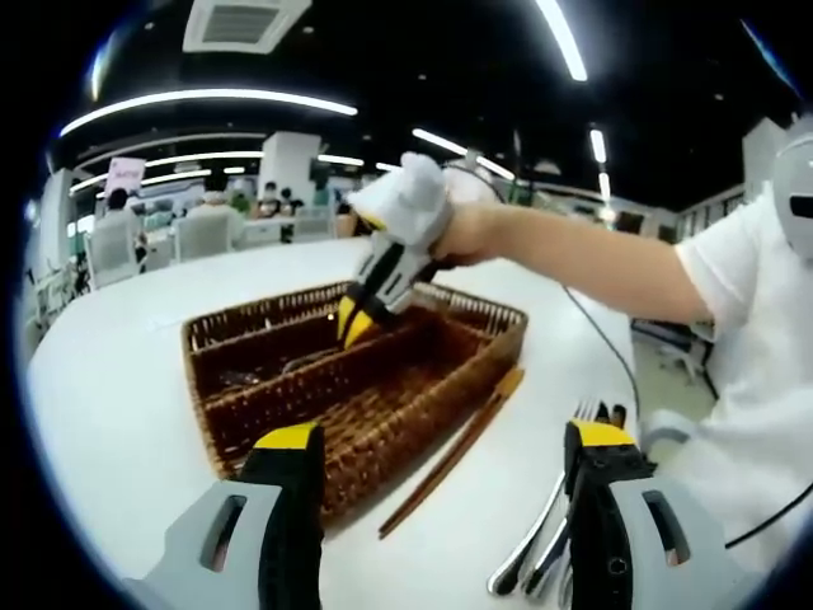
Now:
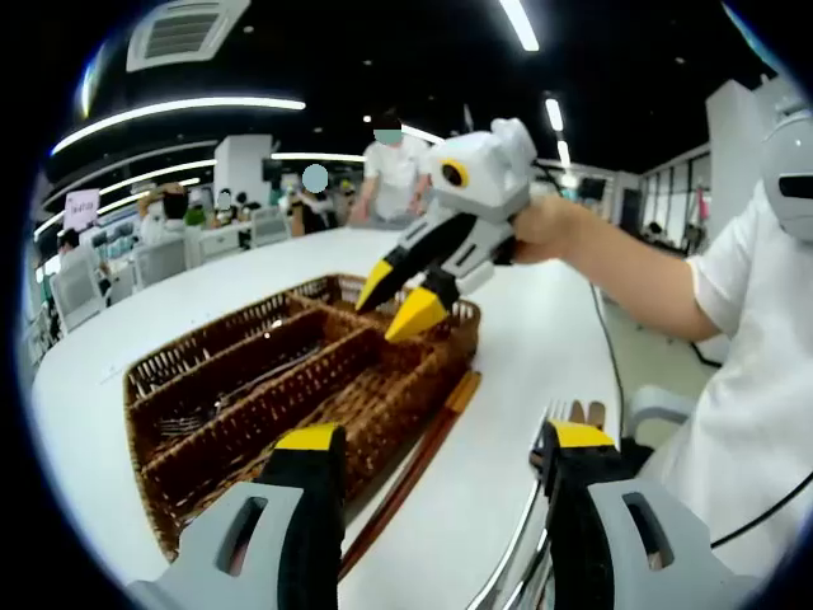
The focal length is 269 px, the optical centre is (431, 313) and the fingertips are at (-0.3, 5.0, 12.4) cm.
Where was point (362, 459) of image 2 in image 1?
[409, 435]
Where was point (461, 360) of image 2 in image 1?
[507, 357]
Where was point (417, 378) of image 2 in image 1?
[466, 368]
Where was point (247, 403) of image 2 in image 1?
[310, 369]
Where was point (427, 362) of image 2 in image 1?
[480, 355]
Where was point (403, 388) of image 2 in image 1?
[452, 376]
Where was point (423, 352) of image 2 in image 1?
[481, 344]
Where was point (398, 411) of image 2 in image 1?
[447, 394]
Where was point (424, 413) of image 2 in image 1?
[474, 397]
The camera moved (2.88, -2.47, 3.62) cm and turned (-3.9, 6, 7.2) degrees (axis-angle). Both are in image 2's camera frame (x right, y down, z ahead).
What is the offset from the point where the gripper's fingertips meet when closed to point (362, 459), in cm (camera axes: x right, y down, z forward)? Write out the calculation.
Match in image 1: (409, 435)
Lens distortion: too large to triangulate
Estimated depth ≈ 14.0 cm
Right of the camera ≈ -4.1 cm
Down from the camera ≈ 8.7 cm
From the fingertips = (right, down, depth) - fingertips = (-4.1, 8.7, 14.0) - (-0.3, 5.0, 12.4) = (-3.8, 3.7, 1.6) cm
Between the fingers? no
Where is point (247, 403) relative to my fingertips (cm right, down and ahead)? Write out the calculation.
Match in image 1: (310, 369)
Lens distortion: too large to triangulate
Estimated depth ≈ 14.8 cm
Right of the camera ≈ -13.0 cm
Down from the camera ≈ 6.3 cm
From the fingertips = (right, down, depth) - fingertips = (-13.0, 6.3, 14.8) - (-0.3, 5.0, 12.4) = (-12.7, 1.3, 2.4) cm
Between the fingers? no
